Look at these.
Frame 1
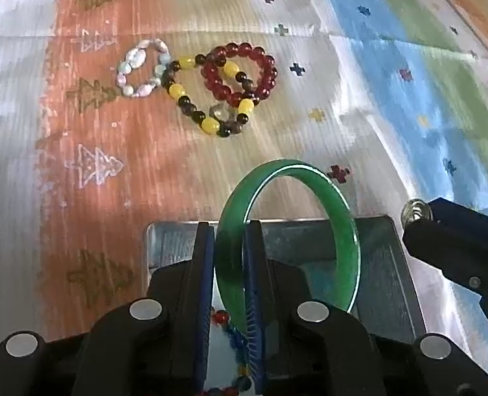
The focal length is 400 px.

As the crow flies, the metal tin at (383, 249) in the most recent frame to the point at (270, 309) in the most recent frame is 158mm.
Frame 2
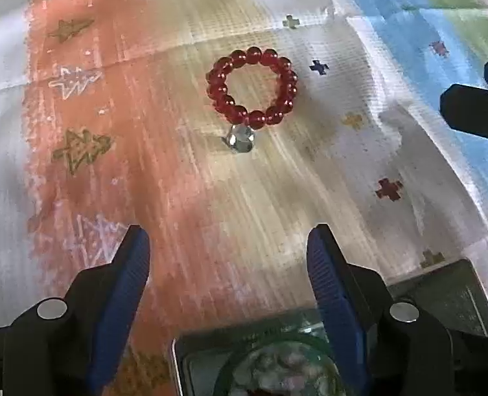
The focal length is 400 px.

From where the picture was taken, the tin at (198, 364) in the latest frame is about 191mm away.
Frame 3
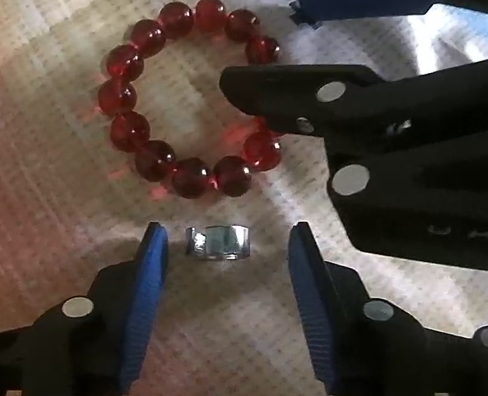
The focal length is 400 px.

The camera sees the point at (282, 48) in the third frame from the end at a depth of 380mm.
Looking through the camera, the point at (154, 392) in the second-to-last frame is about 191mm away.
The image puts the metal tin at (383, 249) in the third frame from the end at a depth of 221mm.
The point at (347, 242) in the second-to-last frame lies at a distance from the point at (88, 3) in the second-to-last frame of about 309mm.
